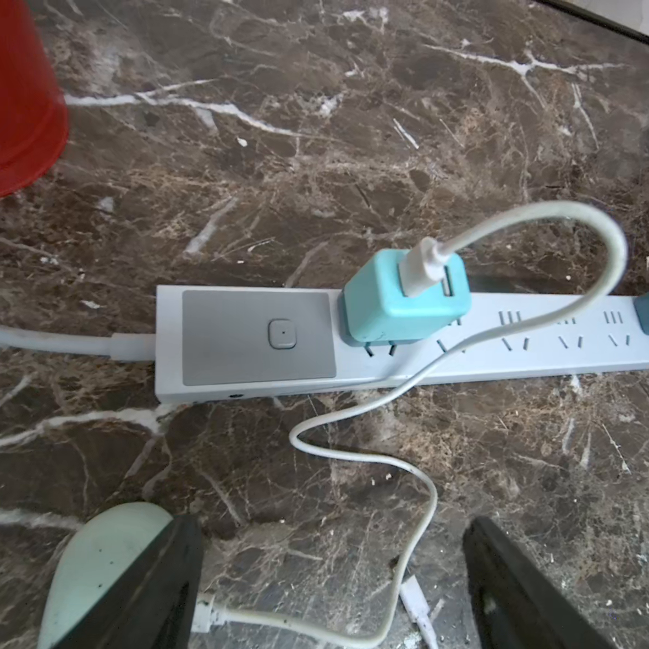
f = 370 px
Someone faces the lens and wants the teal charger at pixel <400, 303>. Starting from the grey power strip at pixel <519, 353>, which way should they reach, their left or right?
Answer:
Right.
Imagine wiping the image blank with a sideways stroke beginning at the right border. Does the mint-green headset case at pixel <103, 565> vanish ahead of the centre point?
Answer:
No.
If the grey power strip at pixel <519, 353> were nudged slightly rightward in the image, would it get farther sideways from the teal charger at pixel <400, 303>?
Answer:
Yes.
